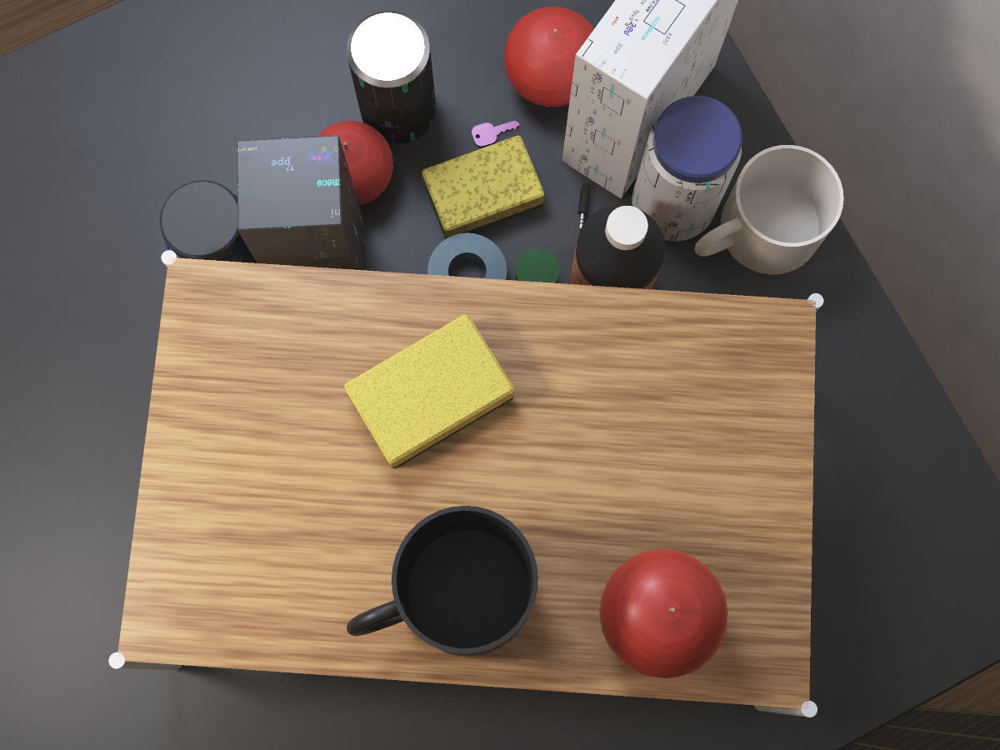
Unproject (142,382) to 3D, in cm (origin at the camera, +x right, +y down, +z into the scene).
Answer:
(-30.0, 0.6, 111.5)

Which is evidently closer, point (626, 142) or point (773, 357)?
point (773, 357)

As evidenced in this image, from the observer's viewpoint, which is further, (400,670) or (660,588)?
(400,670)

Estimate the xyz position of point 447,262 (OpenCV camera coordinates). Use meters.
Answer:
(-0.044, -0.095, 1.119)

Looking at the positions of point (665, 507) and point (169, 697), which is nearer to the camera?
point (665, 507)

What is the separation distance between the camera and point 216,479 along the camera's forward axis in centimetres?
92.6

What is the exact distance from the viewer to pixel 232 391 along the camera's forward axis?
94.0cm

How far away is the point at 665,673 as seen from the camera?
84.6 cm

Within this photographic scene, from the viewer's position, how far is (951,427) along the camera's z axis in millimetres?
1109

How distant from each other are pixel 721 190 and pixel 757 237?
0.184ft

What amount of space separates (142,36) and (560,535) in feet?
1.99

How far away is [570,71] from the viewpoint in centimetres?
110.6

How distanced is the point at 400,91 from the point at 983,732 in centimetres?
86.6

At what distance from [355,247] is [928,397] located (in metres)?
0.49

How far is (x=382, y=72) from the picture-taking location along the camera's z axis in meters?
1.05

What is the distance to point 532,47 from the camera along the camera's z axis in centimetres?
110.4

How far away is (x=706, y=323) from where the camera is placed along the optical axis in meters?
0.95
